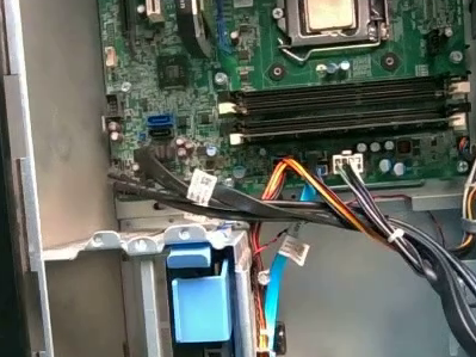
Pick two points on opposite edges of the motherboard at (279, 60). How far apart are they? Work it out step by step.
Real size ≈ 24.4 cm
Edges: (103, 60), (465, 60)
Size in pixels = 465 - 103 = 362 px
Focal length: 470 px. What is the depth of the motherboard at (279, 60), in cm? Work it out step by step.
Distance = focal length × real size / size in pixels = 470 × 24.4 / 362 = 31.7 cm
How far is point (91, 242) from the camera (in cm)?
19.1
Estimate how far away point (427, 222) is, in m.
0.333
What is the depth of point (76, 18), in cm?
29.6
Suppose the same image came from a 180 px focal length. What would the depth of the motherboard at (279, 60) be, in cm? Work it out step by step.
Distance = focal length × real size / size in pixels = 180 × 24.4 / 362 = 12.1 cm
